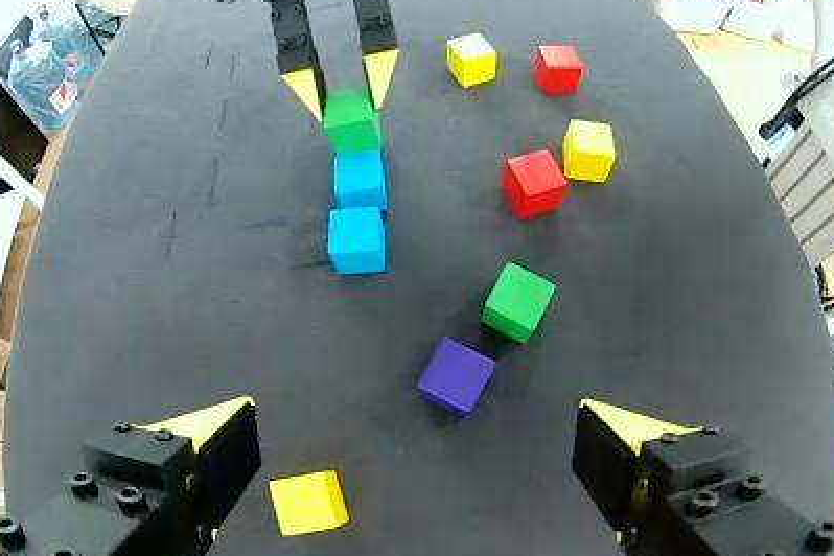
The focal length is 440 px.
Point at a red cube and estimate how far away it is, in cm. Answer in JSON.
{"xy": [536, 184], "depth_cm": 26.4}
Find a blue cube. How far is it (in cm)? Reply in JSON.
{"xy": [356, 226], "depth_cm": 25.7}
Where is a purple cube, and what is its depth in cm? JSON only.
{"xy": [458, 373], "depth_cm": 21.4}
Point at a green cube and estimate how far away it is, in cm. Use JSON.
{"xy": [517, 299], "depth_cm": 23.1}
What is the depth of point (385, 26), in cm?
23.7
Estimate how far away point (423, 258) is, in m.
0.28
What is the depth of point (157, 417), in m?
0.23
